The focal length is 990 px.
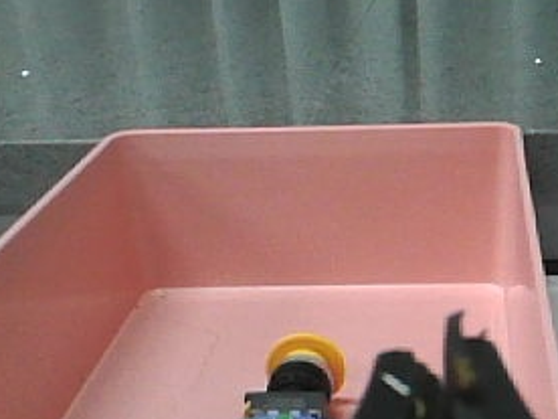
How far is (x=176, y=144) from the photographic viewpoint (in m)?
0.58

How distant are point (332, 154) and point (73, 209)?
5.59 inches

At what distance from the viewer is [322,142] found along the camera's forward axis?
0.57 meters

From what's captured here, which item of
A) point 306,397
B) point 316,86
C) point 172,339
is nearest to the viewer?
point 306,397

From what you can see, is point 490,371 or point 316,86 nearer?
point 490,371

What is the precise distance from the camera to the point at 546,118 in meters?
0.58

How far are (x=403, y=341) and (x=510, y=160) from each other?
0.12 metres

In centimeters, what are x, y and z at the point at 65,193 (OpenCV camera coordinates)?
(-10.5, -0.9, 52.1)

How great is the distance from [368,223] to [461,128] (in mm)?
79

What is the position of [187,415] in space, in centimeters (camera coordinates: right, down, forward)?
(-4.3, 9.8, 49.4)

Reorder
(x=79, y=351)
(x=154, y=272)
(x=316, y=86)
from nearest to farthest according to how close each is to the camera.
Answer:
(x=79, y=351)
(x=154, y=272)
(x=316, y=86)

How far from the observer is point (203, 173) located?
587 mm

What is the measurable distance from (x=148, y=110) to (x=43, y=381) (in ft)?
0.74

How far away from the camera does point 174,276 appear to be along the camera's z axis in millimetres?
617

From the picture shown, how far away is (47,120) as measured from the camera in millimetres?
651

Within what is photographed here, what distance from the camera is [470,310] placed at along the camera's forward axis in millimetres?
559

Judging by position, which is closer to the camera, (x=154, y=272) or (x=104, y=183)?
(x=104, y=183)

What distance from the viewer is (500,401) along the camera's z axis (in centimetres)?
9.6

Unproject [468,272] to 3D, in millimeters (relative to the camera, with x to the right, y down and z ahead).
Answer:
(112, 38, 584)

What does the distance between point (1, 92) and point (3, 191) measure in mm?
123

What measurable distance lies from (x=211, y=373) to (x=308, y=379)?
0.08m

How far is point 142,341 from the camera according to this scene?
565mm
